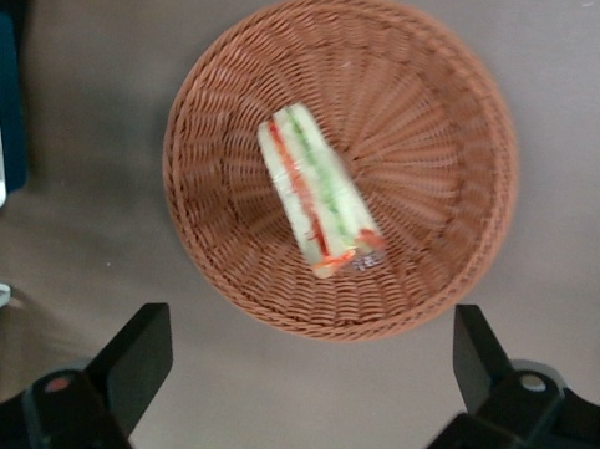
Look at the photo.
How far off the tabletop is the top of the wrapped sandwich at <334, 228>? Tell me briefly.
Its top is 0.127 m up.
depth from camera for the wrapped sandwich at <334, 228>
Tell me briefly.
0.342 m from the camera.
